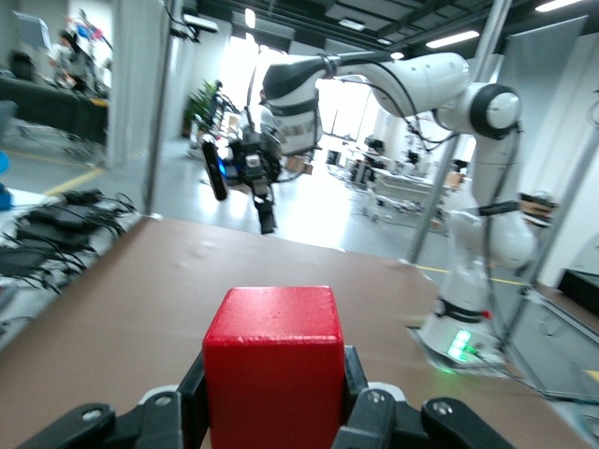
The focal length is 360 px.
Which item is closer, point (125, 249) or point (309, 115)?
point (309, 115)

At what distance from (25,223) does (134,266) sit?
399mm

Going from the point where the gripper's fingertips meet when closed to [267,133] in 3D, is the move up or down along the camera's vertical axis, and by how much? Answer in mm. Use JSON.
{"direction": "up", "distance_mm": 238}

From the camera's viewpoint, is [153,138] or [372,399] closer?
[372,399]

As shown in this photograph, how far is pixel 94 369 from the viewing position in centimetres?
66.7

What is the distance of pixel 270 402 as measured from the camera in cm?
12.8

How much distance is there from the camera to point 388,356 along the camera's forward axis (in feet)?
3.028

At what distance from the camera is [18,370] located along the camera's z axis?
2.057 ft

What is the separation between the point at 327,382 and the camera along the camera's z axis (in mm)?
127

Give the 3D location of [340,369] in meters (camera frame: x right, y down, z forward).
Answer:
(0.013, 0.050, 0.127)

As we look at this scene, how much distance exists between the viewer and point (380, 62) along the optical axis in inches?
27.65

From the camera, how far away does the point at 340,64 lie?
684 millimetres

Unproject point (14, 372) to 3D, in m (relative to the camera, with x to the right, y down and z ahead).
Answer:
(-0.497, 0.249, 0.621)

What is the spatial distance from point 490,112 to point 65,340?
96.4 centimetres

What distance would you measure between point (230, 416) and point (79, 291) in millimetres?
924

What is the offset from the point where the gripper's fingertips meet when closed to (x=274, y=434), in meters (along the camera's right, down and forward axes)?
(0.000, 0.012, -0.034)

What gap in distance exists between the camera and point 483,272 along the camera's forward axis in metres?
0.917

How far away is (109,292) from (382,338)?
731 mm

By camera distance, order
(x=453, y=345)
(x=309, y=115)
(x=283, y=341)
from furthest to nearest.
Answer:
(x=453, y=345)
(x=309, y=115)
(x=283, y=341)

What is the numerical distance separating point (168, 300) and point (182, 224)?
2.064ft

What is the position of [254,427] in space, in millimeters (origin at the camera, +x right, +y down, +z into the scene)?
(-17, 71, 130)

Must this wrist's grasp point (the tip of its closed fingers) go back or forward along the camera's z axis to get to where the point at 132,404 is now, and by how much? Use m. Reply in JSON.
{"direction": "forward", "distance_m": 0.448}

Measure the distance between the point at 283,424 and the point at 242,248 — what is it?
1291 mm

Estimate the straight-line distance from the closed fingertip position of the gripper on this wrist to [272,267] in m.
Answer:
1.139

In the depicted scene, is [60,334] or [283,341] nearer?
[283,341]

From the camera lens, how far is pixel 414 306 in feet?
4.130

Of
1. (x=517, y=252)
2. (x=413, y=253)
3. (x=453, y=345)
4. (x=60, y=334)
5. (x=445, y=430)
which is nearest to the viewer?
(x=445, y=430)
